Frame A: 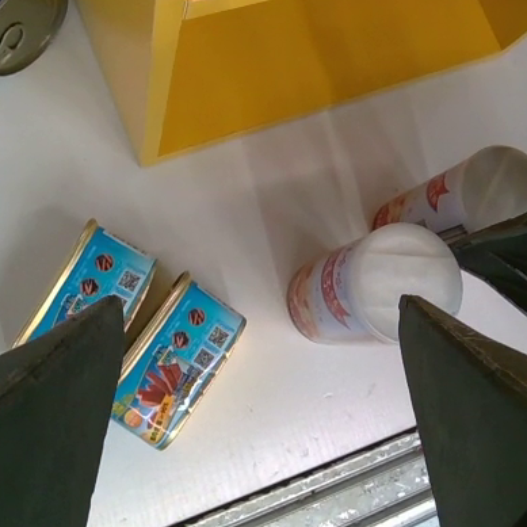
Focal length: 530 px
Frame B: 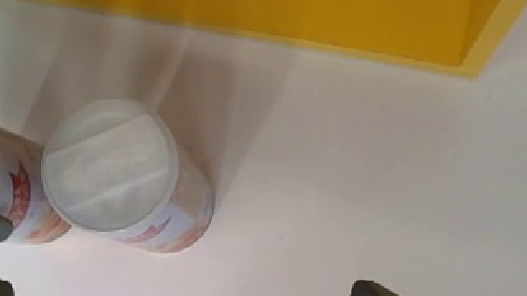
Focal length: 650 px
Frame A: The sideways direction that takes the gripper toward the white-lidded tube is right.
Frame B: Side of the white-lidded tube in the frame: left.
